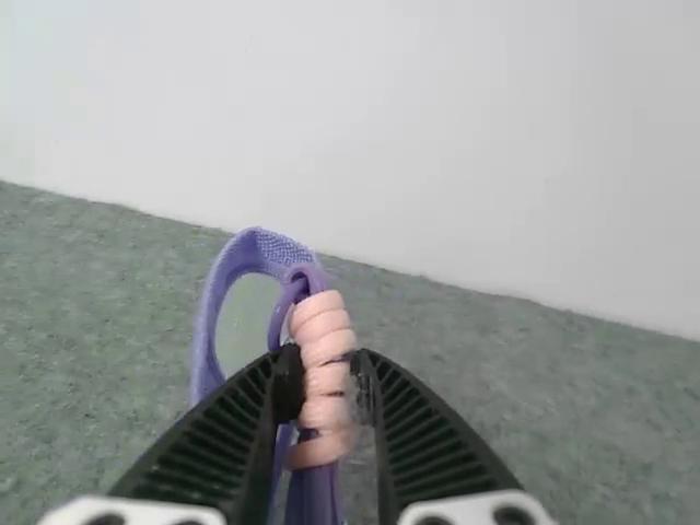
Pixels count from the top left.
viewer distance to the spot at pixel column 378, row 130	0.411 m
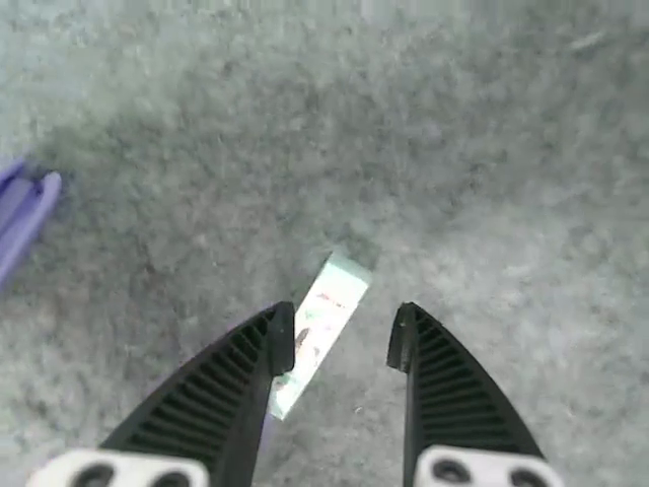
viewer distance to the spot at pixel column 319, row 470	0.181 m
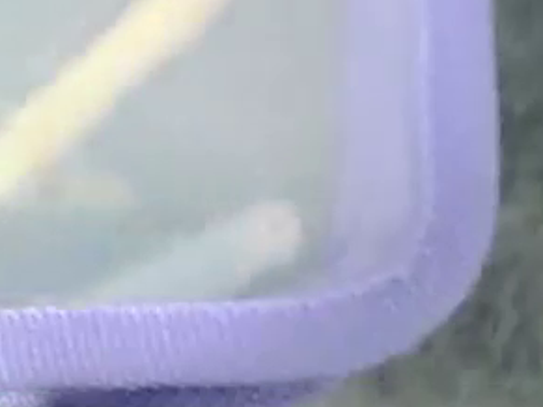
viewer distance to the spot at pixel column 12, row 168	0.137 m
